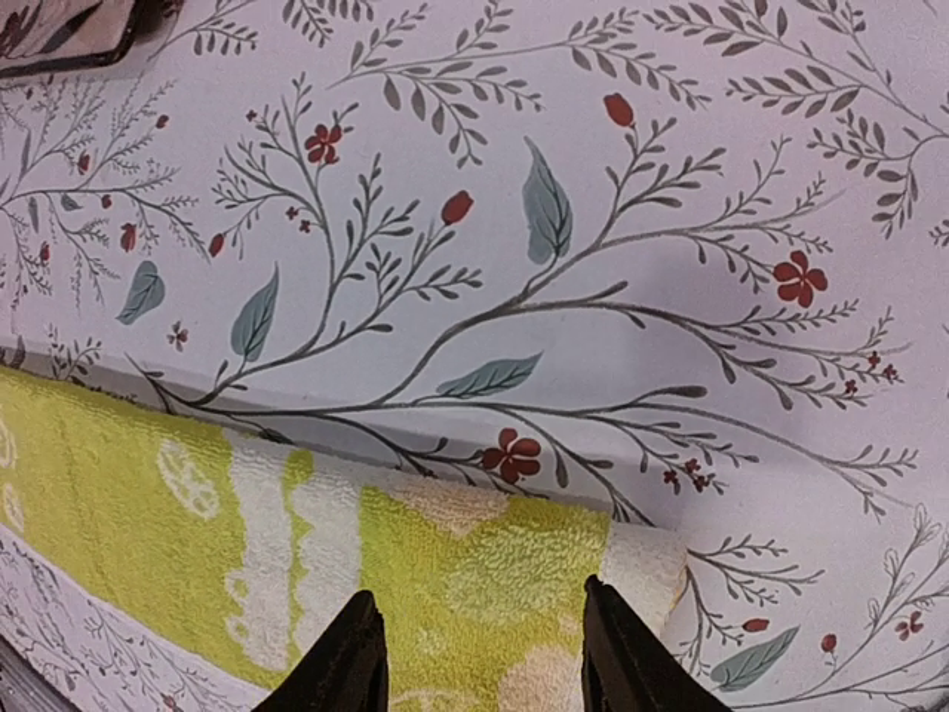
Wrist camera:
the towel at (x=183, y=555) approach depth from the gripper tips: 5.6 cm
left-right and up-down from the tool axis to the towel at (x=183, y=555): Left: 11.9 cm; down: 5.8 cm
